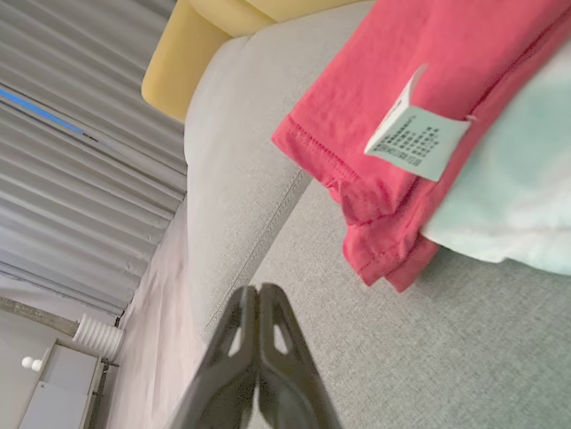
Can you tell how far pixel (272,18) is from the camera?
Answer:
Around 1.41 meters
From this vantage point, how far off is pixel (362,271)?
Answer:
Around 0.19 meters
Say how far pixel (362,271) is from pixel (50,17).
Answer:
Around 3.71 meters
